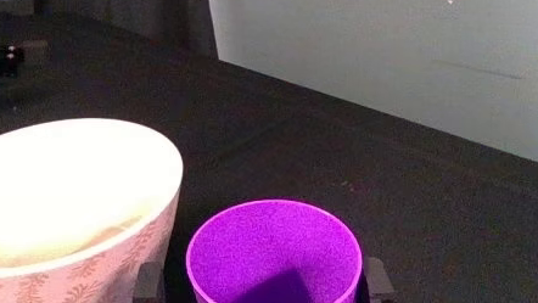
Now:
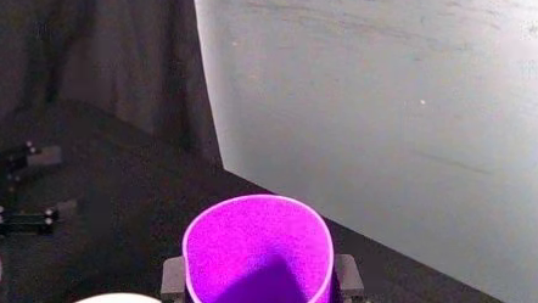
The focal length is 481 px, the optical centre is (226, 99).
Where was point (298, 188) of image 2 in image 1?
hidden
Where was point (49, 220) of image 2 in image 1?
[11, 55]
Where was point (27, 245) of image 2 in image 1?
out of view
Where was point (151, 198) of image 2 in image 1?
[140, 83]
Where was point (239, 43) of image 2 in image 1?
out of view
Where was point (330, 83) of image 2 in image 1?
out of view
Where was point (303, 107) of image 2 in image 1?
[314, 23]
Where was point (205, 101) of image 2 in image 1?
[206, 19]
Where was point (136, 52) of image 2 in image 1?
out of view
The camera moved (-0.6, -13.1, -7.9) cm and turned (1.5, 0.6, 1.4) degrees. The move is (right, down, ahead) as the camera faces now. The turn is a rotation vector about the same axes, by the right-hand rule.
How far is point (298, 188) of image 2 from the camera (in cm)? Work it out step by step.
In image 1: hidden, so can't triangulate
Depth by eye ≈ 102.0 cm
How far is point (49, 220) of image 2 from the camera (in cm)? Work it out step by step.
In image 1: (11, 55)
Lens distortion: small
Without the rotation = (11, 55) rotated by (-1.5, -0.6, -1.4) degrees = (4, 73)
Shift in y = 73 - 220 = -147 px
Pixels from centre = 73 - 99 = -26 px
Depth = (focal length × move down - pixels from centre × move ahead) / shift = (481 × (-13.1) - (-26) × (-7.9)) / (-147) = (-6301.1 - 205.4) / (-147) = -6506.5 / (-147) = 44.3 cm
